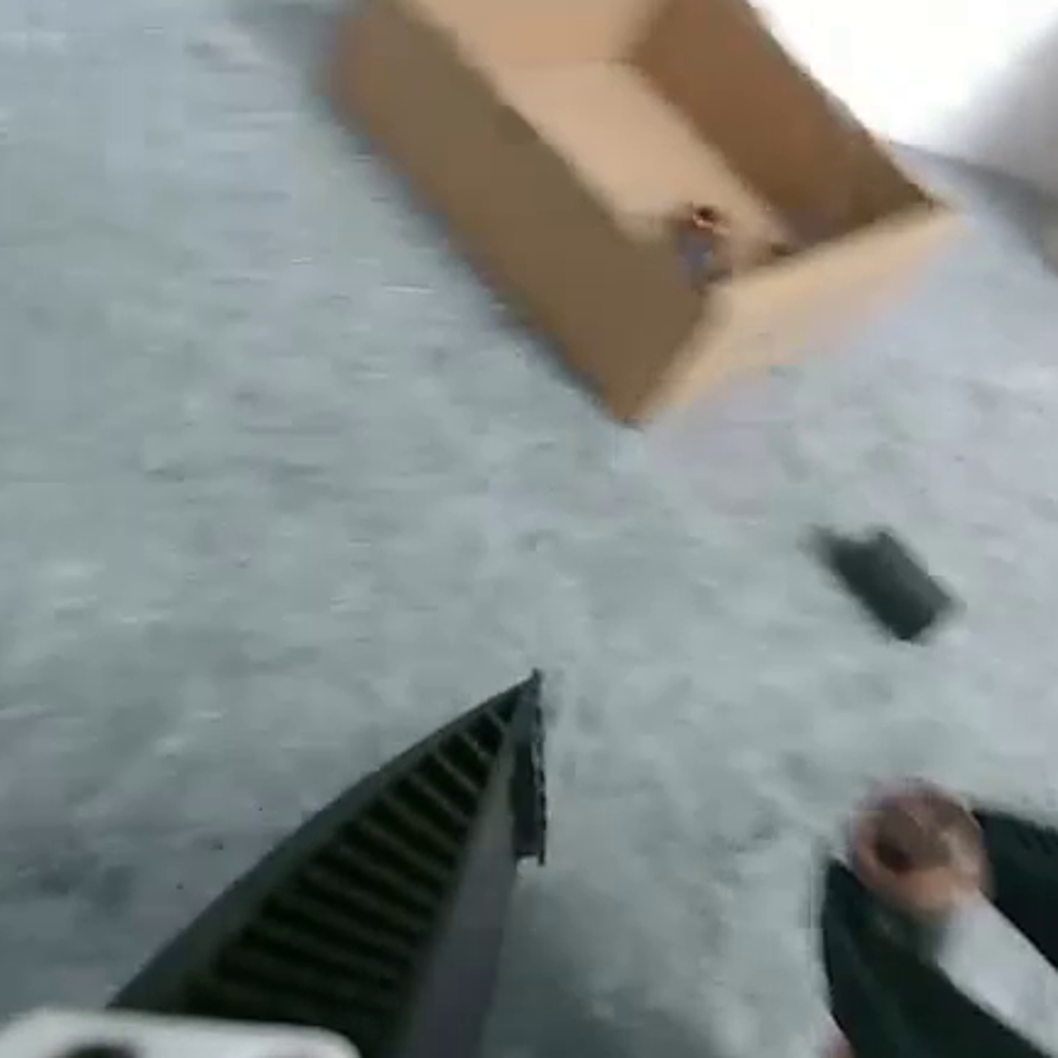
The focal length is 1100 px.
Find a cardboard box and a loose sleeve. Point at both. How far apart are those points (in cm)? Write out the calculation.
Cardboard box: pixel (517, 197), depth ~ 31.9 cm
Loose sleeve: pixel (887, 581), depth ~ 31.5 cm
Difference across the image ~ 15.3 cm
Depth difference = 31.9 - 31.5 = 0.4 cm
Straight-line distance = sqrt(difference across the image**2 + depth difference**2) = sqrt(15.3**2 + 0.4**2) = 15.3 cm
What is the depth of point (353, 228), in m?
0.32
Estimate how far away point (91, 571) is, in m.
0.22
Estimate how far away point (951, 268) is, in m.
0.49
